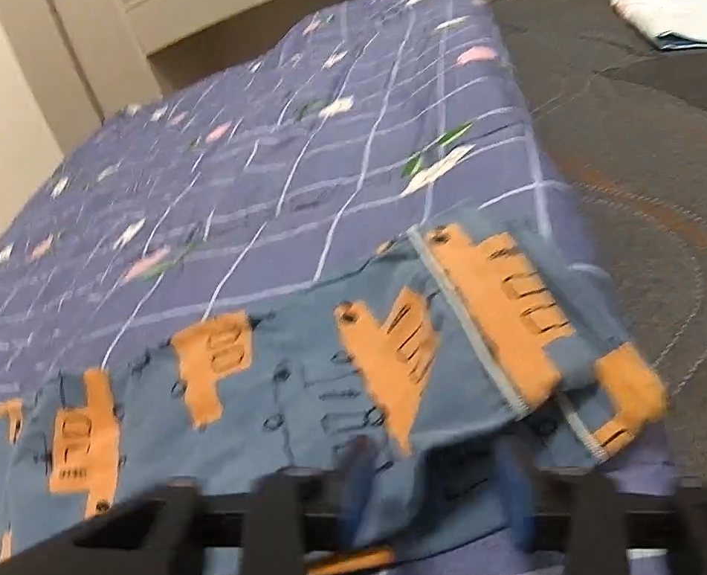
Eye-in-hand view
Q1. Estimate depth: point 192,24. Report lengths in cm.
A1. 169.7

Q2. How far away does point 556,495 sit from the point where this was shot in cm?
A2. 8.3

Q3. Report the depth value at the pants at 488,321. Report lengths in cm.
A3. 19.8

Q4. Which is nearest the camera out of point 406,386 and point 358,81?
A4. point 406,386

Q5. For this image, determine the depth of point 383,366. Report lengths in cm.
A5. 22.7

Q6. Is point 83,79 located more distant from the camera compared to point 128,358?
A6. yep

